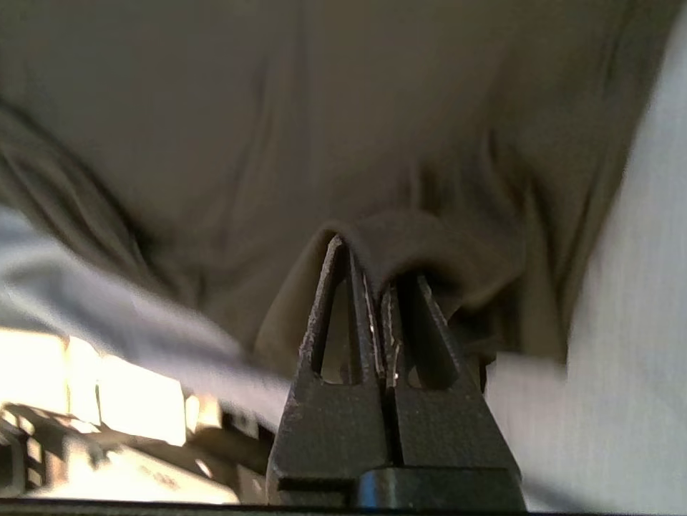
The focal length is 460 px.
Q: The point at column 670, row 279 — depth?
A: 7.5 inches
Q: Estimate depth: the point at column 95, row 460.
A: 23.5 inches
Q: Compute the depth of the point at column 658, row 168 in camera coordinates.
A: 7.5 inches
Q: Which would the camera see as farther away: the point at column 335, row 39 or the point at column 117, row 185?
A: the point at column 117, row 185
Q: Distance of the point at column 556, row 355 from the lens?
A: 8.2 inches
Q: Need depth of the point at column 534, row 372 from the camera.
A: 8.8 inches
